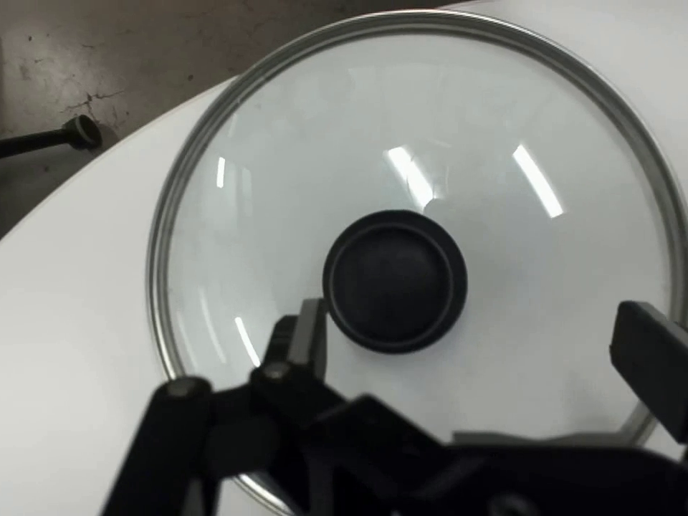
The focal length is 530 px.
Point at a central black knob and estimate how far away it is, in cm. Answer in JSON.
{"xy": [395, 269], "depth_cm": 21.1}
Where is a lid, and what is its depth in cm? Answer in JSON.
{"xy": [421, 180], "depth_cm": 24.8}
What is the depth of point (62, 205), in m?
0.283
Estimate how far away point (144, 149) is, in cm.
27.5
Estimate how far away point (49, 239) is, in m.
0.285
